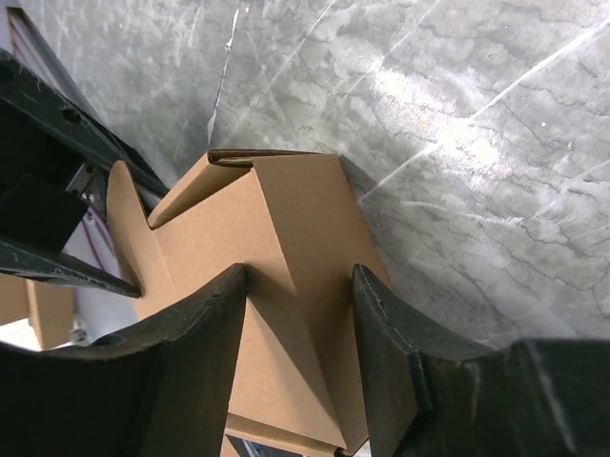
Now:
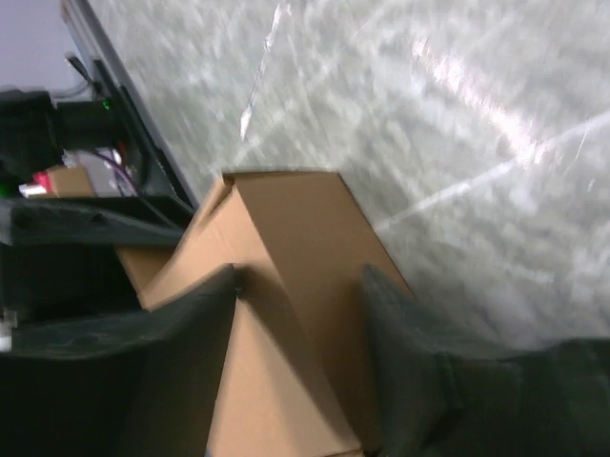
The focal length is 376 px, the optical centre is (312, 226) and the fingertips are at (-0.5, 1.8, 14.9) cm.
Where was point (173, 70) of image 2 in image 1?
[133, 87]
